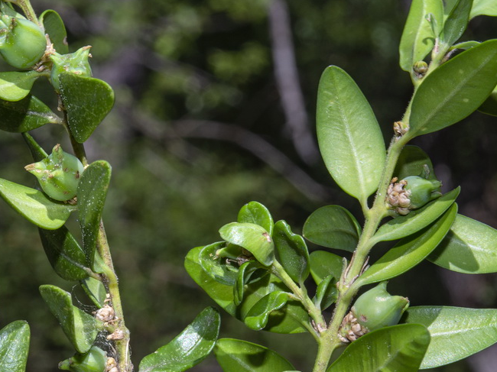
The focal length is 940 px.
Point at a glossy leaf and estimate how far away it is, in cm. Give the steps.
Position in the image: (349, 134)
Endpoints: (330, 66), (364, 202)
Apparent size = √((364 - 330)² + (202 - 66)²) = 140 px
Real size ≈ 1.9 cm
Depth = focal length × real size / apparent size = 940 × 1.9 / 140 = 12.8 cm
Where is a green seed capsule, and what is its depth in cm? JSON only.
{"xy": [18, 40], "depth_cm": 11.3}
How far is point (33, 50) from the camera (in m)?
0.114
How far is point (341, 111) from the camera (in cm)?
12.7
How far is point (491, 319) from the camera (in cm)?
11.8
